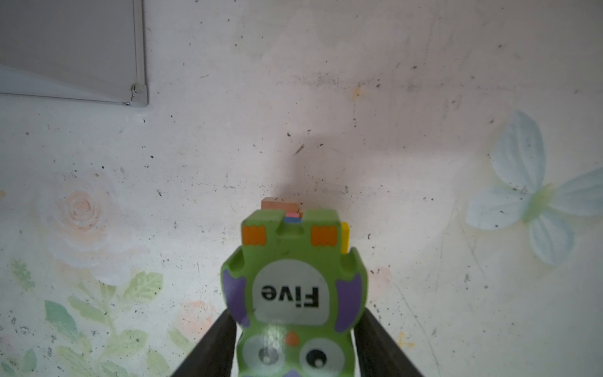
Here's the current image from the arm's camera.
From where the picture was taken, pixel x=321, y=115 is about 16.7 cm away.
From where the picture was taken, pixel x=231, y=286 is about 8.0 cm away.
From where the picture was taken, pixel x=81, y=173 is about 19.9 cm away.
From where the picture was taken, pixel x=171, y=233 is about 20.0 cm away.
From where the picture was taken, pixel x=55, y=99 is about 18.7 cm away.
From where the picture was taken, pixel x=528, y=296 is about 17.5 cm away.
